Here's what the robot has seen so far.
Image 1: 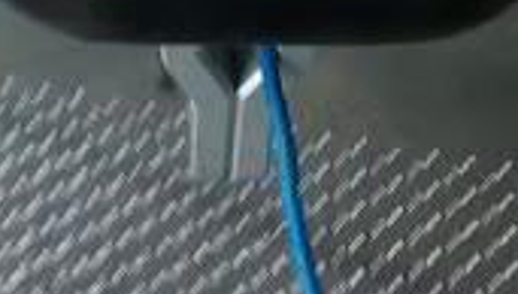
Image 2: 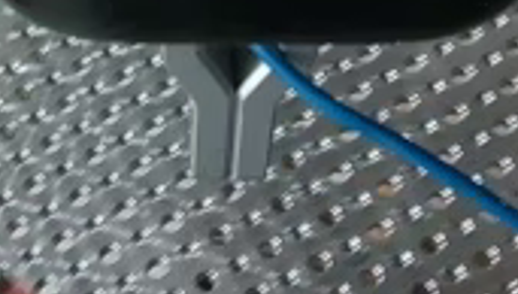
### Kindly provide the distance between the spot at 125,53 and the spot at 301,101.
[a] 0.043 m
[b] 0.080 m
[b] 0.080 m

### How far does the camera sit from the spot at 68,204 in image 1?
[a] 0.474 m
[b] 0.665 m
[a] 0.474 m

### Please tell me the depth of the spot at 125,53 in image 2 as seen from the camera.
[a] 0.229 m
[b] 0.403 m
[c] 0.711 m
[b] 0.403 m

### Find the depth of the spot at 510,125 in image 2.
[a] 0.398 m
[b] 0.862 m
[a] 0.398 m

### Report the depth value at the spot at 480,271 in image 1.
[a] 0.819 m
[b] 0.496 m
[b] 0.496 m

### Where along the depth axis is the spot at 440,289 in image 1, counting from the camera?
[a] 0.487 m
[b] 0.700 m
[a] 0.487 m

